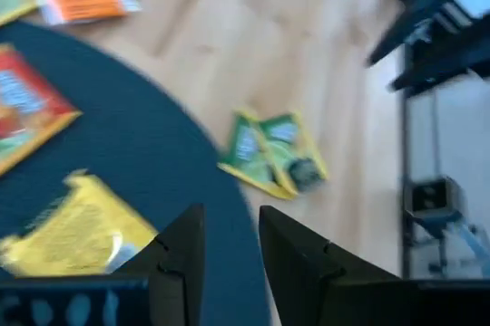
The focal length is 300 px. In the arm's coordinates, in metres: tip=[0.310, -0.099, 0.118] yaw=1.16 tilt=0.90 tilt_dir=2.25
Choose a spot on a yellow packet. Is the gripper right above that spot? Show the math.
Yellow packet: pixel (76, 230)
Going straight down, the gripper lands at: (143, 250)
Error right in the image ~ -0.042 m
Error up in the image ~ 0.009 m
Image right, in the arm's axes = (cos(yaw), sin(yaw)) = (cos(1.16), sin(1.16)) = (0.399, 0.917)
Image up, in the arm's axes = (-sin(yaw), cos(yaw)) = (-0.917, 0.399)
Move = error right * image right + error up * image up = -0.042 * (0.399, 0.917) + 0.009 * (-0.917, 0.399) = (-0.025, -0.035) m
Target = tip + move = (0.310, -0.099) + (-0.025, -0.035) = (0.285, -0.134) m
Length of the move = sqrt((-0.025)**2 + (-0.035)**2) = 0.043 m
Lined up (within 0.02 m)? 0.043 >= 0.02, so no
